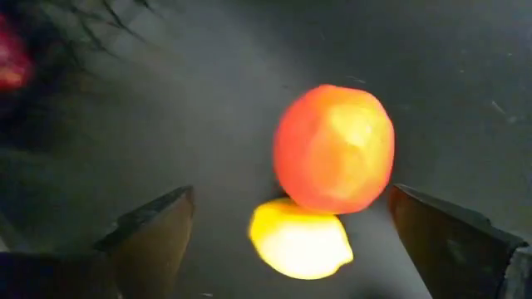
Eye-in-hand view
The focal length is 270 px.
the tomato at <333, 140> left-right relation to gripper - Right.
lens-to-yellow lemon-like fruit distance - 18 centimeters.
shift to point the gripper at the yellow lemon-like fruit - Right: 1 centimeter, down: 6 centimeters.
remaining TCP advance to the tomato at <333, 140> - 5 centimeters.
